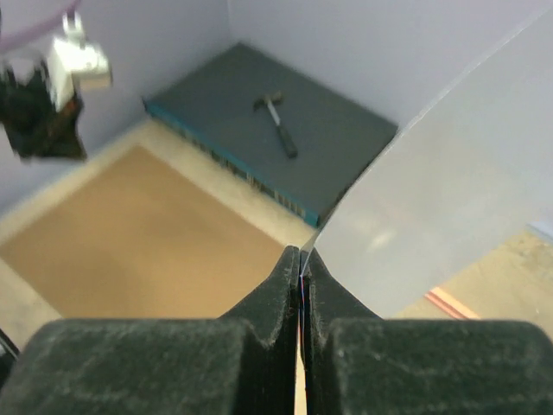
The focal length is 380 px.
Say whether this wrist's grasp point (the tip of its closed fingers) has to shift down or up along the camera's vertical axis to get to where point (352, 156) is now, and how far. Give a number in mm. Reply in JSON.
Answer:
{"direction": "up", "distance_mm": 116}

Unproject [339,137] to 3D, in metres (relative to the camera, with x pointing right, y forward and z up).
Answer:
(0.124, 0.737, 0.137)

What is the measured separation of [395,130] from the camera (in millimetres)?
752

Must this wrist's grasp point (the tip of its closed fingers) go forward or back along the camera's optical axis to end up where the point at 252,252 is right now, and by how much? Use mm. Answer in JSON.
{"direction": "forward", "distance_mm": 498}

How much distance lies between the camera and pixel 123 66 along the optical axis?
29.79 inches

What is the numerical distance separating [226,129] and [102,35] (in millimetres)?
269

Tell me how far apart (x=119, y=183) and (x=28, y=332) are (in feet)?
0.930

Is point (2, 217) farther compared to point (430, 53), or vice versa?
point (2, 217)

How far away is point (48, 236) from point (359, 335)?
746 mm

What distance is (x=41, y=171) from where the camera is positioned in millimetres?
744

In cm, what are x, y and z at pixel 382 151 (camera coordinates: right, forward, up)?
(21.1, 73.7, 11.1)

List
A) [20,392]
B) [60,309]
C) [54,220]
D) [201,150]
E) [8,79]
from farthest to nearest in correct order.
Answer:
[201,150], [54,220], [60,309], [8,79], [20,392]

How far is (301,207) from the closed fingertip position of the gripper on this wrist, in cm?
50.3

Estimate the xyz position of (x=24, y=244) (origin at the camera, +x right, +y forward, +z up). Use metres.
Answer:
(-0.422, 0.656, -0.062)

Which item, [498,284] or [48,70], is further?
[498,284]

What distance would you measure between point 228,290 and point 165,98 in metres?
0.429

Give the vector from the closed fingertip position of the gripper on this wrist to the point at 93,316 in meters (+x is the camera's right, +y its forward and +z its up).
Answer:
(-0.288, 0.439, -0.148)

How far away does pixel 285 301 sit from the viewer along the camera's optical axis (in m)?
0.089

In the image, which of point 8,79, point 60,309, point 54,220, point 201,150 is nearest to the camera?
point 8,79

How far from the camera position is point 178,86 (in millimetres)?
813

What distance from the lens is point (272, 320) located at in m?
0.076

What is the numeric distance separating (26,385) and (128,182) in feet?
2.438

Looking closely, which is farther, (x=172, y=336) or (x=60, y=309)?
(x=60, y=309)

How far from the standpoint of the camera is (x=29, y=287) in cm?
61.4

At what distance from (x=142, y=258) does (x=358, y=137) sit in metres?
0.458

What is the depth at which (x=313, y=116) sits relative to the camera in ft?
2.522

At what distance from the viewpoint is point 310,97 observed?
800 mm
